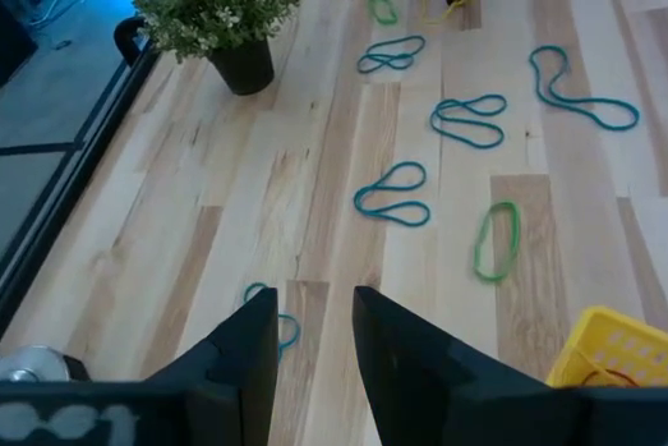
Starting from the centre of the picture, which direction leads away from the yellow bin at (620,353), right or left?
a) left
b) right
a)
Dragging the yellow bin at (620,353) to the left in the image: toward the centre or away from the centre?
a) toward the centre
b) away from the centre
a)
